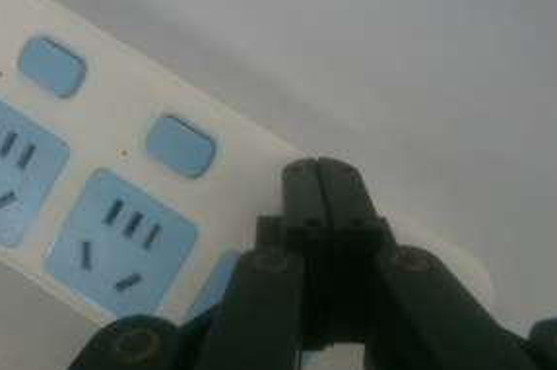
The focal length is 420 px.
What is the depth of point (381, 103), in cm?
13.7
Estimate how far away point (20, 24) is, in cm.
11.5
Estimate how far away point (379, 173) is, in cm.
13.8
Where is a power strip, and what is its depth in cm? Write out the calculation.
Pixel: (68, 155)
Edge pixels: (23, 273), (150, 62)
Apparent size = √((150 − 23)² + (273 − 62)²) = 246 px
Actual size ≈ 6.9 cm
Depth = focal length × actual size / apparent size = 420 × 6.9 / 246 = 11.8 cm
